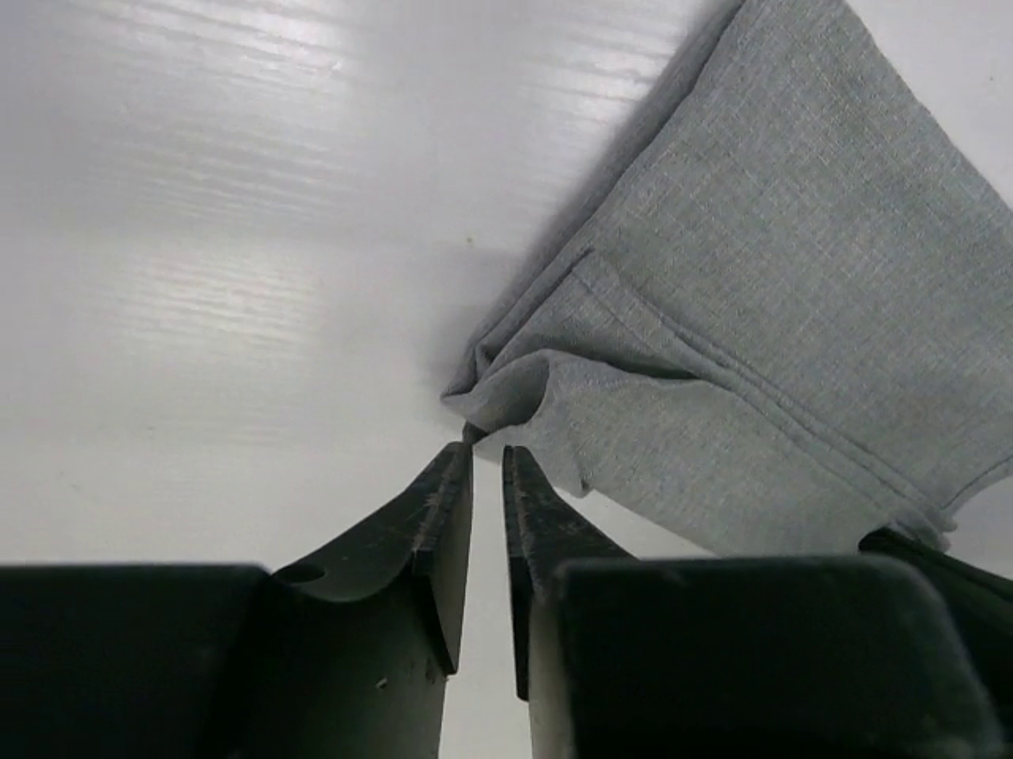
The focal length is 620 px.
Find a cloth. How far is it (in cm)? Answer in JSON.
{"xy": [757, 351], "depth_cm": 24.3}
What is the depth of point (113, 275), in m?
0.195
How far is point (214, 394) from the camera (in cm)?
21.9
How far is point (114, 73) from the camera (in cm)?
17.1
